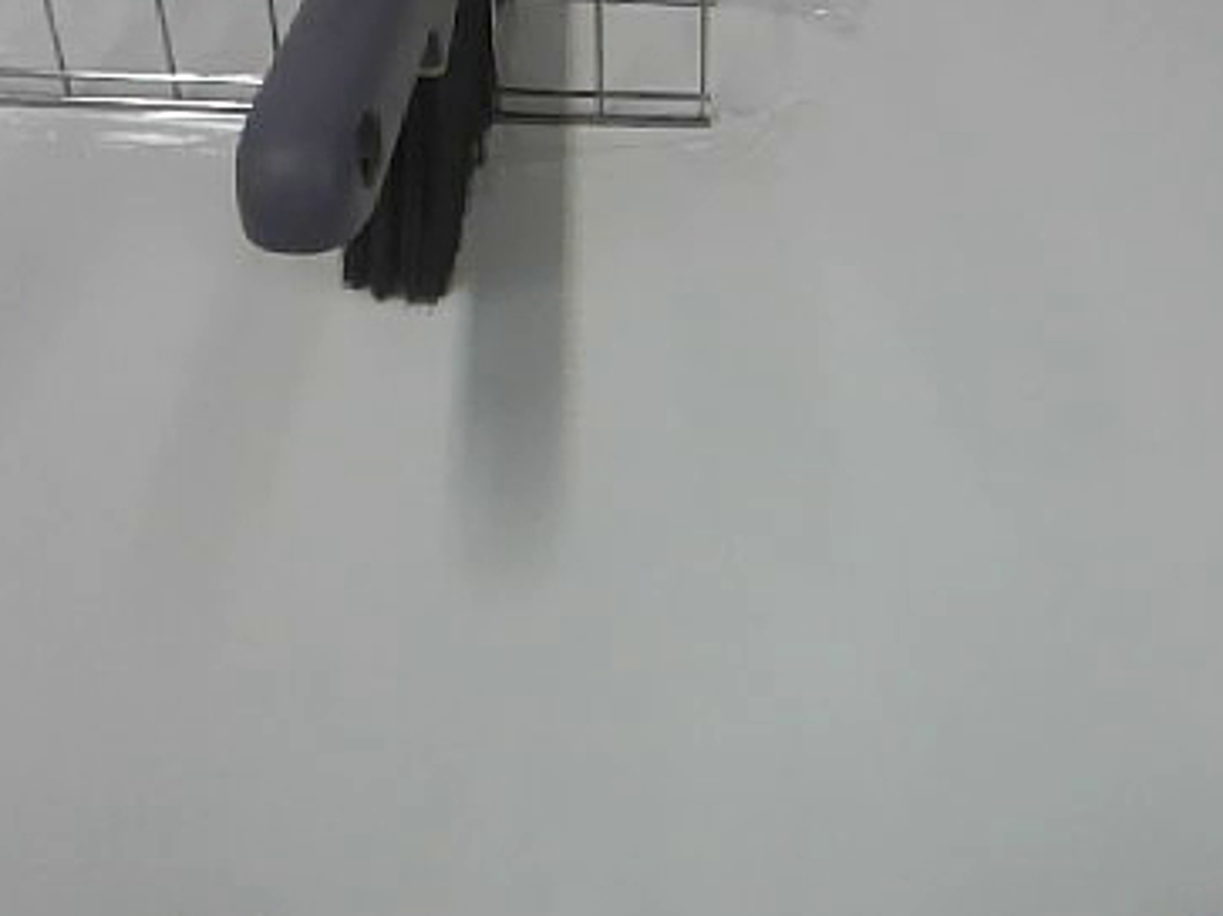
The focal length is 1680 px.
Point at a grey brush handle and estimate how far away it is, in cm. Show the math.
Location: (372, 28)
Opposite edges: (296, 21), (417, 79)
Size in pixels = √((417 − 296)² + (79 − 21)²) = 134 px
Real size ≈ 3.1 cm
Depth = focal length × real size ÷ size in pixels = 1680 × 3.1 ÷ 134 = 38.9 cm
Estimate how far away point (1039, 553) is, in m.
0.462
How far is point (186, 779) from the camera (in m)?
0.401
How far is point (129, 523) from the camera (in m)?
0.453
